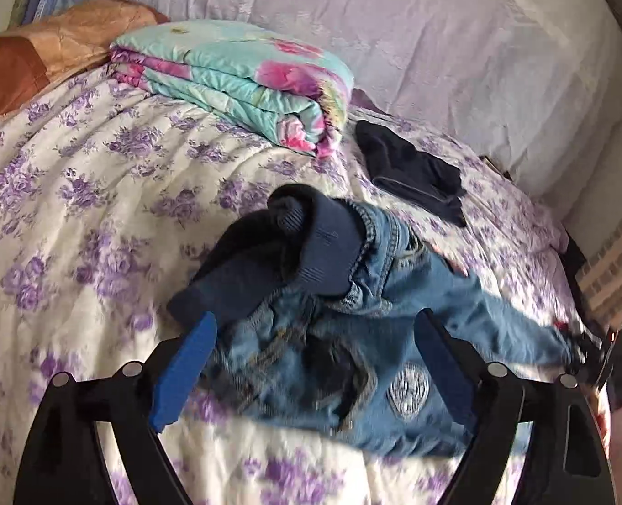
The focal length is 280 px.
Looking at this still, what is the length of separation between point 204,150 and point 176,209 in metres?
0.107

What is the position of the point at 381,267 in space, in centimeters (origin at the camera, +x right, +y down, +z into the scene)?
(4.4, 1.0, 17.2)

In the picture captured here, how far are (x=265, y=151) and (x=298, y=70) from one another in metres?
0.141

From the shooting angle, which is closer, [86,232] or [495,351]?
[86,232]

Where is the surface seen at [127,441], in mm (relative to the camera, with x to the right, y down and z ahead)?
(-42, 44, 43)

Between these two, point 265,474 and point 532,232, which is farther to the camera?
point 532,232

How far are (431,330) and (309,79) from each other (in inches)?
14.96

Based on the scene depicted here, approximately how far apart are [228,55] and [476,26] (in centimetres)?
69.4

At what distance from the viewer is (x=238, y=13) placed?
539 mm

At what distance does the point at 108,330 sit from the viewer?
0.458ft

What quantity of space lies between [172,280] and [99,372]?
89 millimetres

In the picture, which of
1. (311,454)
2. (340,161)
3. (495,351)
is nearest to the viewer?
(311,454)

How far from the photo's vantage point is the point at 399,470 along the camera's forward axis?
6.67 inches

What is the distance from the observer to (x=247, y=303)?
0.575 feet

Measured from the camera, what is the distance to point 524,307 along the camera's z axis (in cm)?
48.0

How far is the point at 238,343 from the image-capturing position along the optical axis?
157mm

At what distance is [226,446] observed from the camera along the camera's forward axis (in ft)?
0.423

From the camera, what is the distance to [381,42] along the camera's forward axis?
0.584 metres

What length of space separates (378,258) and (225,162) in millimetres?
224

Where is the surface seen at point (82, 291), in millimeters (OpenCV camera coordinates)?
(-152, 29, 141)

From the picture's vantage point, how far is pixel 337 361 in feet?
0.575

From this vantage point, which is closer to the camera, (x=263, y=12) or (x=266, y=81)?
(x=266, y=81)

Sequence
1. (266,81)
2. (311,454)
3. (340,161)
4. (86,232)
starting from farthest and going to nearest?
(340,161) → (266,81) → (86,232) → (311,454)
